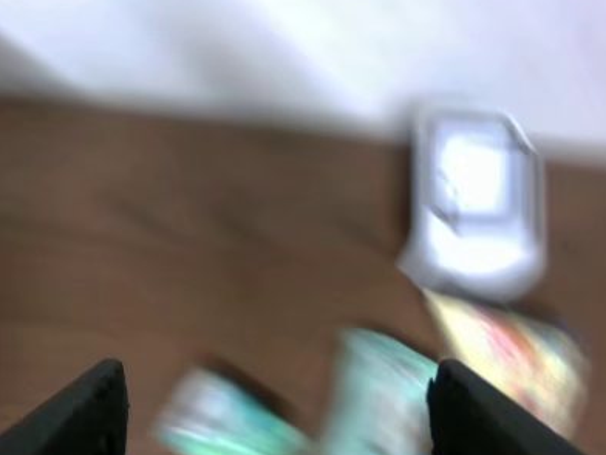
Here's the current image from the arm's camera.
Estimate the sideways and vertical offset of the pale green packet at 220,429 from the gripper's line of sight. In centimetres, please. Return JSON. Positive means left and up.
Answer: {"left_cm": 3.5, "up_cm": -20.4}
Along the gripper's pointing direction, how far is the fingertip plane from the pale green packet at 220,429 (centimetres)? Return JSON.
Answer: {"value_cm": 16.4}
